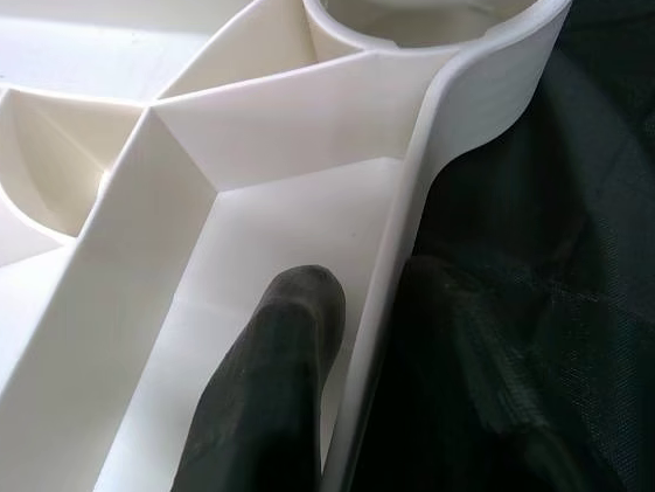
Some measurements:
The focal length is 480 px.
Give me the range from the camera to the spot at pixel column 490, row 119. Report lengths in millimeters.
106 millimeters
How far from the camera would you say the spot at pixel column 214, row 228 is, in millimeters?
133 millimeters
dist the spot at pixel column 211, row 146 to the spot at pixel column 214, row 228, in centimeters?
2.6 centimeters
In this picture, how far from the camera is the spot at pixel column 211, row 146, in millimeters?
117 millimeters
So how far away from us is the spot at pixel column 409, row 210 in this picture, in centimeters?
8.2 centimeters
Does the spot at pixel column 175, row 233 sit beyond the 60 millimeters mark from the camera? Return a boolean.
True
